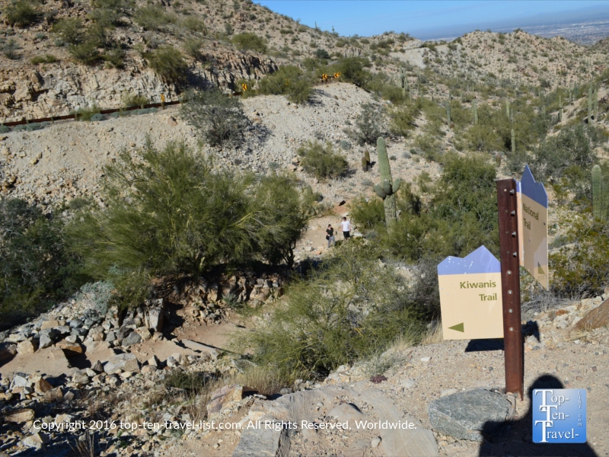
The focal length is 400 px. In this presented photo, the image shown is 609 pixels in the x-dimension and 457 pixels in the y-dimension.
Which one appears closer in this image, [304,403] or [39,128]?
[304,403]

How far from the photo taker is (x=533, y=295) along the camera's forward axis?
7645 millimetres

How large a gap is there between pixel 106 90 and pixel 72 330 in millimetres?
22670

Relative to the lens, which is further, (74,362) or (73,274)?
(73,274)

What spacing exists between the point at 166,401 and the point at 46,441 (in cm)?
172

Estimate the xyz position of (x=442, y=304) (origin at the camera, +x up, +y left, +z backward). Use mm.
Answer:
(-807, -1473, -4297)

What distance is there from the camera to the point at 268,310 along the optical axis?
36.9 ft

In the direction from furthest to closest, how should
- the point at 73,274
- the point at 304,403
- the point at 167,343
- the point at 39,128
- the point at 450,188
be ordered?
the point at 39,128 → the point at 450,188 → the point at 73,274 → the point at 167,343 → the point at 304,403

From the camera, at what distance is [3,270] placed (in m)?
11.5

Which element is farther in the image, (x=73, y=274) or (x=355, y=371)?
(x=73, y=274)

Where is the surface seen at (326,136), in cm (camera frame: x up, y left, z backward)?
(619, -146, -2720)

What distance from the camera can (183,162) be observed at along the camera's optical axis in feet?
37.1

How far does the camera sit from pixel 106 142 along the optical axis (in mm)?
22094

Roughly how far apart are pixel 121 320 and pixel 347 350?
5.62 metres

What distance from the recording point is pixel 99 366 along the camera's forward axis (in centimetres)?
766

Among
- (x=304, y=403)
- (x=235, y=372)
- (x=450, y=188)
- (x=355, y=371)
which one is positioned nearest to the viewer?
(x=304, y=403)

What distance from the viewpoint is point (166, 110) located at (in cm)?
2525

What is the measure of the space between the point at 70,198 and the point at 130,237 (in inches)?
453

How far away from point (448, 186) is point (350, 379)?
560 inches

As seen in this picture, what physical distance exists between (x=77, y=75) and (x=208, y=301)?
22.5m

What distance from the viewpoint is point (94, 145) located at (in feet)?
71.5

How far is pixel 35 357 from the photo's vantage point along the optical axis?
7.89m

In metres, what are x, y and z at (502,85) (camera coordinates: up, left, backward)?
(17.31, -23.95, -48.88)
